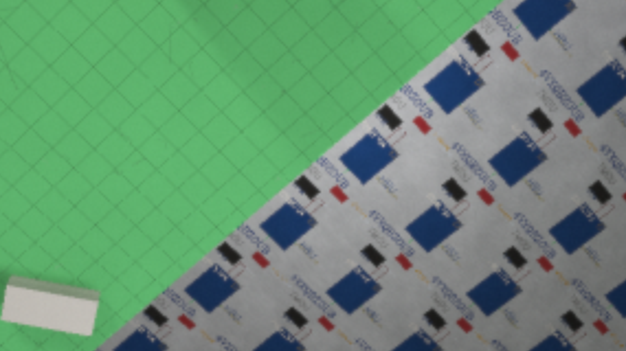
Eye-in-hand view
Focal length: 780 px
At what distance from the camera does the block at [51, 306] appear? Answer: 18.6 in
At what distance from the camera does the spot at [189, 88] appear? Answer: 17.9 in
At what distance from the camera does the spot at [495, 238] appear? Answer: 54.4 in
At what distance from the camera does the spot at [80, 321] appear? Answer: 18.9 in
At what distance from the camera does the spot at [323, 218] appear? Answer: 51.8 in
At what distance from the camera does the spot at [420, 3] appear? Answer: 18.1 in
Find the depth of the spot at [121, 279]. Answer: 19.3 in
